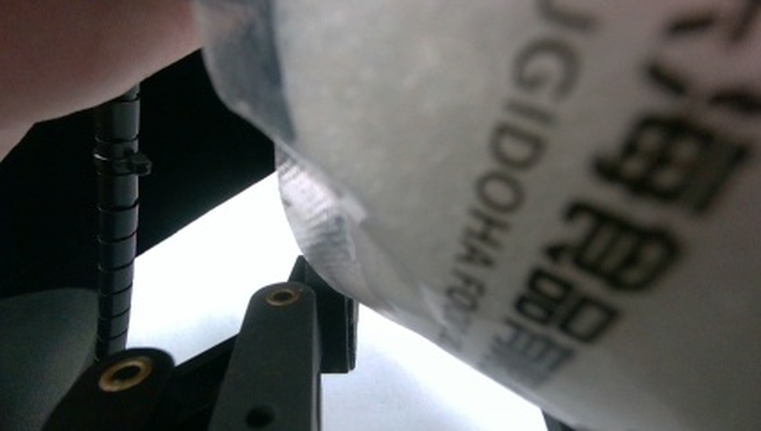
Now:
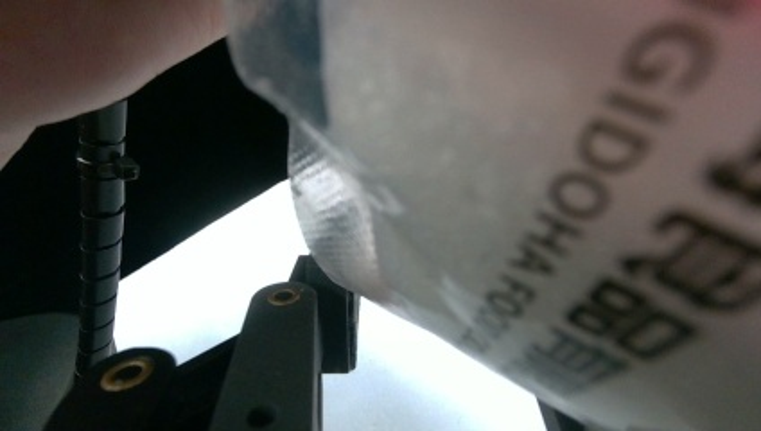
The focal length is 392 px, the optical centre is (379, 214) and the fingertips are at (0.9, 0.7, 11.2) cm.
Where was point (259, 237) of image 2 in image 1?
[260, 224]
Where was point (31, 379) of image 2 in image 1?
[49, 352]
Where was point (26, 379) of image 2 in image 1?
[43, 352]
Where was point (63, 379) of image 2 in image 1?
[81, 354]
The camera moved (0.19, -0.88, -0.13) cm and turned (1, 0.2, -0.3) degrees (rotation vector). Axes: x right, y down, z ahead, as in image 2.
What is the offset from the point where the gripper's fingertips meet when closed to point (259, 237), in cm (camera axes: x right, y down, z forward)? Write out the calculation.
In image 1: (260, 224)
Lens distortion: small
Corrected for the turn = (260, 224) rotated by (-1, -0.2, 0.3) degrees = (258, 230)
Shift in y = 230 − 237 = -7 px, too small to triangulate
Depth by eye ≈ 33.4 cm
Right of the camera = (x − centre x) × depth / focal length = (259 − 379) × 33.4 / 392 = -10.2 cm
Down from the camera = (y − centre y) × depth / focal length = (237 − 214) × 33.4 / 392 = 2.0 cm
Offset = (right, down, depth) − fingertips = (-10.2, 2.0, 33.4) − (0.9, 0.7, 11.2) = (-11.1, 1.3, 22.2) cm
Between the fingers? no
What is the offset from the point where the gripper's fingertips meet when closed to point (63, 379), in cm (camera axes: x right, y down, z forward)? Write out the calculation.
In image 1: (81, 354)
Lens distortion: too large to triangulate
Depth by eye ≈ 17.5 cm
Right of the camera ≈ -14.3 cm
Down from the camera ≈ 7.4 cm
Offset = (right, down, depth) − fingertips = (-14.3, 7.4, 17.5) − (0.9, 0.7, 11.2) = (-15.2, 6.7, 6.3) cm
Between the fingers? no
